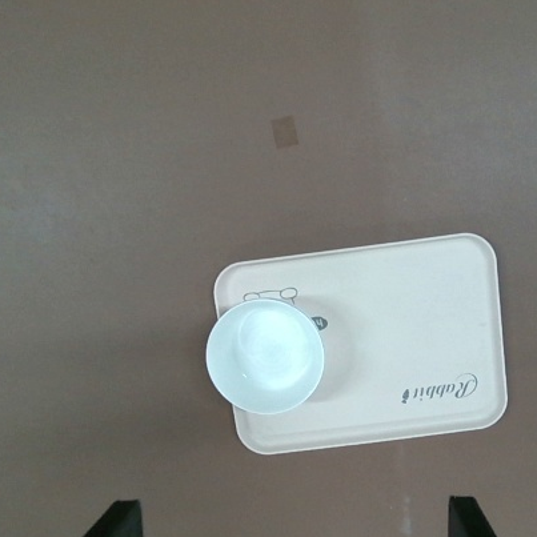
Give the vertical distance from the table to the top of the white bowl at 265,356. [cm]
4.2
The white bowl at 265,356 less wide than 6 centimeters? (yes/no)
no
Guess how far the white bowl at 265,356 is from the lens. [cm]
56.1
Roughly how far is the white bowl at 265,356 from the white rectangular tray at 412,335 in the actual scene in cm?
16.3
